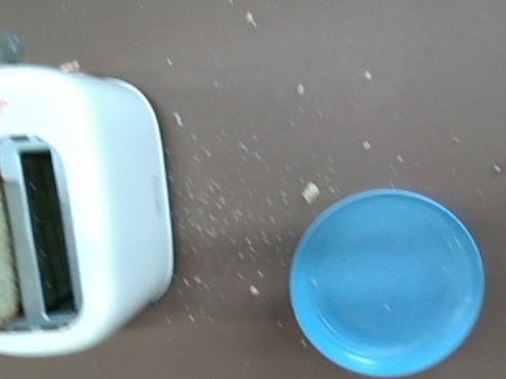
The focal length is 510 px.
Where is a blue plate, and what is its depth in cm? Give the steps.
Pixel: (386, 275)
Edge pixels: (290, 282), (484, 282)
Apparent span = 484 - 290 = 194 px
Real span ≈ 19.9 cm
Depth = focal length · real span / apparent span = 510 · 19.9 / 194 = 52.3 cm
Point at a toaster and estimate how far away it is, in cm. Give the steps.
Pixel: (72, 140)
Edge pixels: (34, 66), (66, 352)
Apparent span = √((66 - 34)² + (352 - 66)²) = 288 px
Real span ≈ 21.6 cm
Depth = focal length · real span / apparent span = 510 · 21.6 / 288 = 38.2 cm
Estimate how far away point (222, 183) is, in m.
0.529
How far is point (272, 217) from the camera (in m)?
0.534
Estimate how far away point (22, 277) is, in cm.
38.7
